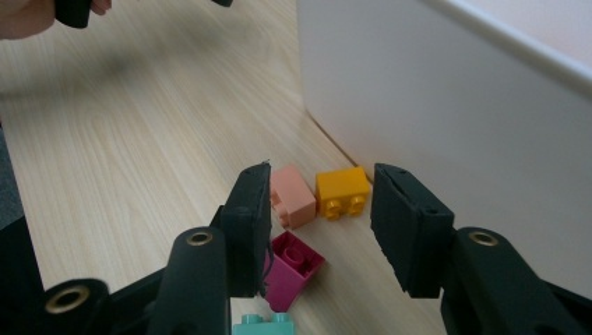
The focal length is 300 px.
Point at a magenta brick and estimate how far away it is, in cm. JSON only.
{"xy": [293, 270], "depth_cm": 16.9}
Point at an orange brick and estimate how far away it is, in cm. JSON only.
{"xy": [341, 193], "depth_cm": 19.0}
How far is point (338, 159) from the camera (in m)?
0.237
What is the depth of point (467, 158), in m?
0.126
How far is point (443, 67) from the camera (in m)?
0.110
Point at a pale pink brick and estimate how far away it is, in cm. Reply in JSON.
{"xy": [293, 197], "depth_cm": 19.0}
